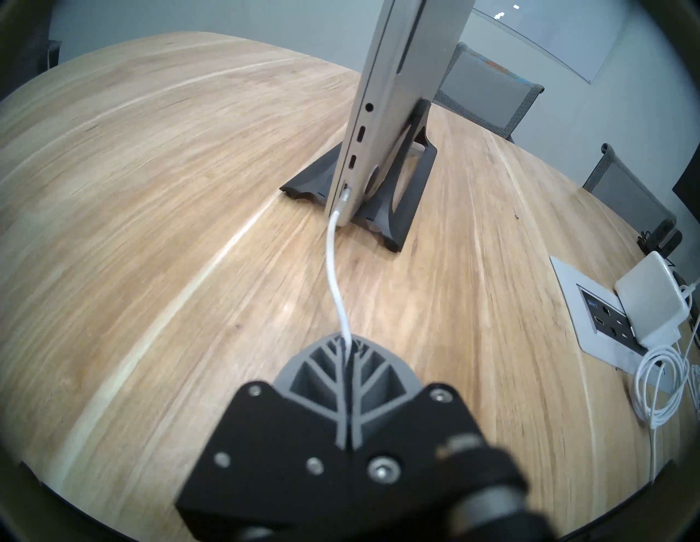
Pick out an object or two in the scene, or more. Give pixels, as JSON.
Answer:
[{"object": "white charging cable", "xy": [331, 265]}]

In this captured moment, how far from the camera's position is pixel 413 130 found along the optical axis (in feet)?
0.645

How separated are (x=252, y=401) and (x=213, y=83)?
1.243ft

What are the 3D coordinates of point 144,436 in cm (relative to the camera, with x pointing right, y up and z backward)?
(-7.4, -6.3, -8.1)

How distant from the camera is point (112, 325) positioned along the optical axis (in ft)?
0.331

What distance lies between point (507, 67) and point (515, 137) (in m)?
0.540

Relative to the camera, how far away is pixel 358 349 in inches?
4.03

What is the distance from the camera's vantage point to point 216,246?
14.6 cm

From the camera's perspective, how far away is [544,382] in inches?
6.04

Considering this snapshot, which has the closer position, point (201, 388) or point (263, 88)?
point (201, 388)

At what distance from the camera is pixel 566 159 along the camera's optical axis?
73.57 inches

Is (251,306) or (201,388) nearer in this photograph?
(201,388)

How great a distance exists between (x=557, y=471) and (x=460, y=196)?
259 mm

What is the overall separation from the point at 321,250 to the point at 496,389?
0.132 m

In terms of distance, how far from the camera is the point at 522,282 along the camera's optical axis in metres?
0.215

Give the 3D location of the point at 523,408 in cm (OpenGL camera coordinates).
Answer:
(10.3, -8.4, -13.6)

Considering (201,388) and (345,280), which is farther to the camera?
(345,280)

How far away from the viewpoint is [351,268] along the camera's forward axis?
0.166 meters
